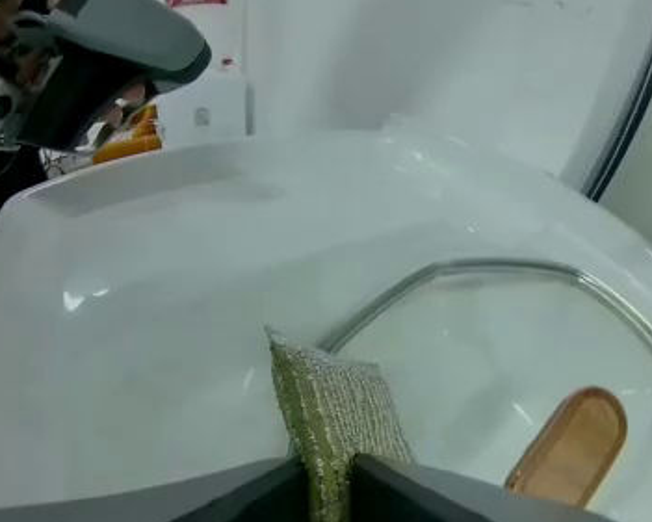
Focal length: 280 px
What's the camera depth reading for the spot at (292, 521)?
Roughly 70 millimeters from the viewpoint.

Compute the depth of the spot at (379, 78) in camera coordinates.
Somewhere near 475 millimeters.

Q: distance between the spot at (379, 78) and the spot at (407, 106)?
Roughly 87 millimeters.

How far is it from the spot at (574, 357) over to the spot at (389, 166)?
It comes to 315 millimeters.

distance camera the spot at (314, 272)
About 215 millimeters.

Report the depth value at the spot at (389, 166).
Close to 381 millimeters.

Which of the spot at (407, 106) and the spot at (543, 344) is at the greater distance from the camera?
I'd go with the spot at (407, 106).

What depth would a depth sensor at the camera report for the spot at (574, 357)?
Approximately 189 millimeters.

